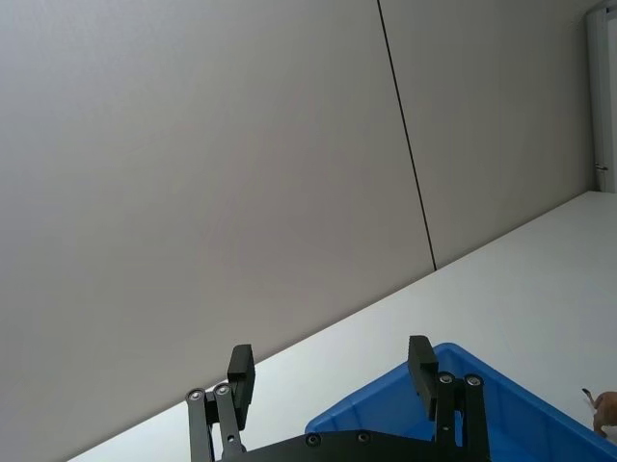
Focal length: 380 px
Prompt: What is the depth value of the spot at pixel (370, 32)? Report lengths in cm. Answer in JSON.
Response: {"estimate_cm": 56.6}

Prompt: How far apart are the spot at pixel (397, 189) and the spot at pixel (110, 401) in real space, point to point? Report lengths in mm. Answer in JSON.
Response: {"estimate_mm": 524}

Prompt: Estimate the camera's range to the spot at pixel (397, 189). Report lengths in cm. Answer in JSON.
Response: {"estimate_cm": 63.2}

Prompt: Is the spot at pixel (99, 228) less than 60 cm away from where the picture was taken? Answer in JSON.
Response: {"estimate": true}

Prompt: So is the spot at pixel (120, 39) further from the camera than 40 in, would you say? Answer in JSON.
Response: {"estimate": false}

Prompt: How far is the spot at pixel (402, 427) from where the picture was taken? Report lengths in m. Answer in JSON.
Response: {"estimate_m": 0.378}

